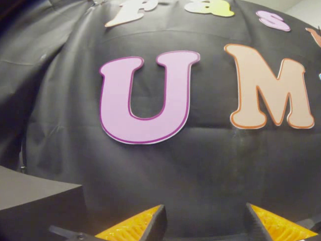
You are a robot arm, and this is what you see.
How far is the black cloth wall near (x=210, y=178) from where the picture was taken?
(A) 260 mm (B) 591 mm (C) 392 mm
C
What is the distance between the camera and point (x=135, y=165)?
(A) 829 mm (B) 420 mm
B
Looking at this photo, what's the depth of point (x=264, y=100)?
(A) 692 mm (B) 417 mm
B
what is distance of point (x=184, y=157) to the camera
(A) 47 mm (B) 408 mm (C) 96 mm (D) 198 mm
B
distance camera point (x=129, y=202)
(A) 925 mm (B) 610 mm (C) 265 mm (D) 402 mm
D
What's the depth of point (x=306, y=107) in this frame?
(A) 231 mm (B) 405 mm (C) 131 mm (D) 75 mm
B
